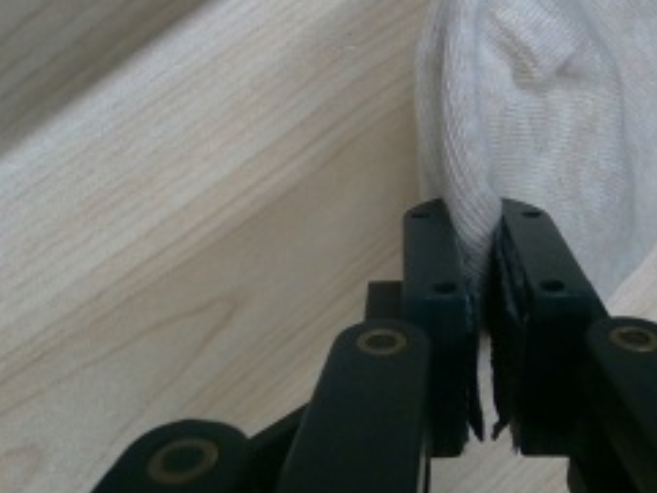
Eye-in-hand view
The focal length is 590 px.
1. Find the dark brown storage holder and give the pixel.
I don't see the dark brown storage holder anywhere in the frame.
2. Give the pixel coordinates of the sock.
(587, 58)
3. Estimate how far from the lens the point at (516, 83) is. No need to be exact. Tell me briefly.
4 inches from the camera.
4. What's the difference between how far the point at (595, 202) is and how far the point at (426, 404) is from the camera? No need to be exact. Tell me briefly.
Just about 2 inches.
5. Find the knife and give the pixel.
The camera can't see the knife from here.
